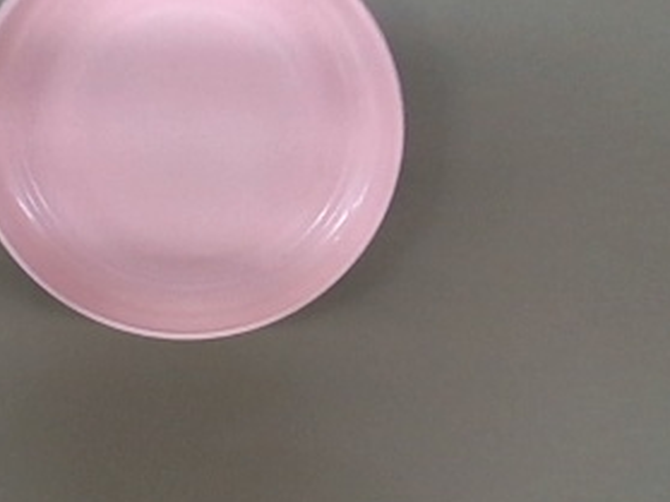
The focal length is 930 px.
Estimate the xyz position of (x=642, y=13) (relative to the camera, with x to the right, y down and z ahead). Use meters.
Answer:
(0.140, -0.110, 0.449)

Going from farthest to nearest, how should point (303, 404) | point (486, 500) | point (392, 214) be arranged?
point (486, 500), point (303, 404), point (392, 214)

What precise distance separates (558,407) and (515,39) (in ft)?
0.66

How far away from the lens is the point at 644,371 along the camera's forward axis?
0.52 m

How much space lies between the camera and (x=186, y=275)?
1.496ft

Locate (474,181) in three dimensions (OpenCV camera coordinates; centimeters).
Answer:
(6.7, -3.4, 47.0)

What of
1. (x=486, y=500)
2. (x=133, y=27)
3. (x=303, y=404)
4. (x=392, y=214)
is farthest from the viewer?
(x=486, y=500)

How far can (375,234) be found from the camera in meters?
0.47

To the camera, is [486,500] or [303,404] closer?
[303,404]

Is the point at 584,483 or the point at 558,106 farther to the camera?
the point at 584,483

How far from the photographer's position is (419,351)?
19.73 inches

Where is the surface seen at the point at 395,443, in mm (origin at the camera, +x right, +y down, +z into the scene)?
(31, 105, 520)

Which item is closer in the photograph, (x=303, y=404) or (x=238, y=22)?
(x=238, y=22)

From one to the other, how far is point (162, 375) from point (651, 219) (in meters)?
0.26

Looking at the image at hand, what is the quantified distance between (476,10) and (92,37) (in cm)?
17.7

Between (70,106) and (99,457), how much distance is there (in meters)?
0.20

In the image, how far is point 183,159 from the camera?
0.44 metres

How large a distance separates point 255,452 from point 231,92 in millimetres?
202

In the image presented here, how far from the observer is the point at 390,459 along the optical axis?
1.719 ft

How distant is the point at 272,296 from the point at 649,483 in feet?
0.82

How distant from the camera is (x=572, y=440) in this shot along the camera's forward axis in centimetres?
53.2

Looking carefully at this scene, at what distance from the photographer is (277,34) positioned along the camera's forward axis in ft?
1.39

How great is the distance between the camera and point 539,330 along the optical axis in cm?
50.4
